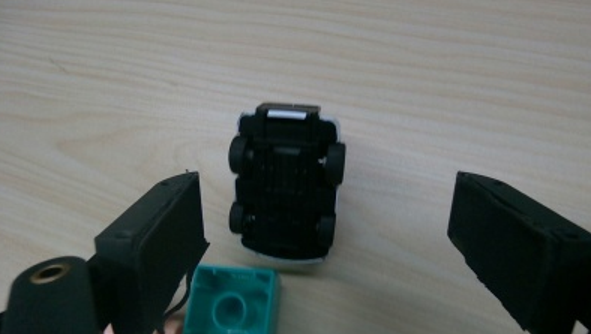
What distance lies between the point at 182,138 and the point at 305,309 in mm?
113

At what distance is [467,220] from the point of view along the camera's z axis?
0.294 feet

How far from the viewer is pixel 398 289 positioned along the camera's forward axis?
0.138 meters

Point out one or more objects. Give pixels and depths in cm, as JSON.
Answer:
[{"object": "small toy car", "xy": [285, 186], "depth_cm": 12.7}, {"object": "teal plastic building block", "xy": [231, 309], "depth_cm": 12.6}]

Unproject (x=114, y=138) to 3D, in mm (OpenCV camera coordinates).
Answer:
(-105, -17, 190)

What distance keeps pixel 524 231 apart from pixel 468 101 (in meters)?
0.124

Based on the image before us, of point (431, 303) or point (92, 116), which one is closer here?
point (431, 303)

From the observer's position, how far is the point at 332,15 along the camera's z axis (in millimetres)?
214

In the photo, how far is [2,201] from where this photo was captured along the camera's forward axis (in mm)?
180

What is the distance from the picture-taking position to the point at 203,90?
0.198 meters

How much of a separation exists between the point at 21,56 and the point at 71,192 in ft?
0.422

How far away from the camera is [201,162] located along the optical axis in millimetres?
176

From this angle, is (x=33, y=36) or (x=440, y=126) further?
(x=33, y=36)

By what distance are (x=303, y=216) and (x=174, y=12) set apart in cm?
18.9

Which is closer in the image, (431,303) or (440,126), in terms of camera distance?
(431,303)

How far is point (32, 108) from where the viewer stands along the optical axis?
8.19 inches

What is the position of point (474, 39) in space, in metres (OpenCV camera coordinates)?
(0.107, -0.076, 0.192)

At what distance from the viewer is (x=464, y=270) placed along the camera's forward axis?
138 millimetres
